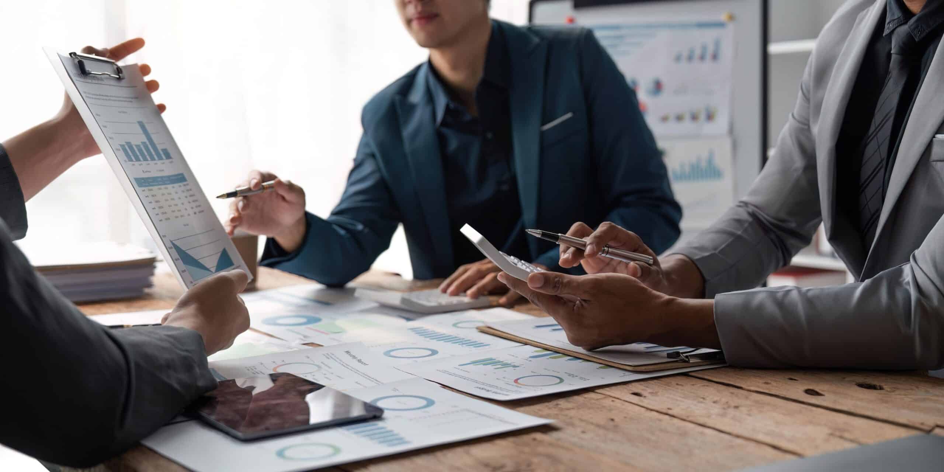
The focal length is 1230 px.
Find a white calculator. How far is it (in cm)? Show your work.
Position in the image: (422, 300)
Opposite edges: (354, 295), (490, 305)
Apparent size = √((490 - 354)² + (305 - 295)²) = 136 px
Physical size ≈ 17.7 cm
Depth = focal length × physical size / apparent size = 1230 × 17.7 / 136 = 160.1 cm
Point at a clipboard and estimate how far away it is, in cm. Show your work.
Position in the image: (668, 363)
Opposite edges: (478, 329), (723, 363)
Apparent size = √((723 - 478)² + (363 - 329)²) = 247 px
Physical size ≈ 25.5 cm
Depth = focal length × physical size / apparent size = 1230 × 25.5 / 247 = 127.0 cm
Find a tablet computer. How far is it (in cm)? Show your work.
Position in the image: (278, 406)
Opposite edges: (191, 408), (380, 408)
Apparent size = 380 - 191 = 189 px
Physical size ≈ 17.0 cm
Depth = focal length × physical size / apparent size = 1230 × 17.0 / 189 = 110.6 cm
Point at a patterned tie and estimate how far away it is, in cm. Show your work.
Position in the image: (882, 135)
Opposite edges: (867, 248), (904, 24)
Apparent size = √((904 - 867)² + (248 - 24)²) = 227 px
Physical size ≈ 26.9 cm
Depth = focal length × physical size / apparent size = 1230 × 26.9 / 227 = 145.8 cm
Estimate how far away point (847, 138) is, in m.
1.500
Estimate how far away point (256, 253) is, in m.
1.821
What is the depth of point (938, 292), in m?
1.204
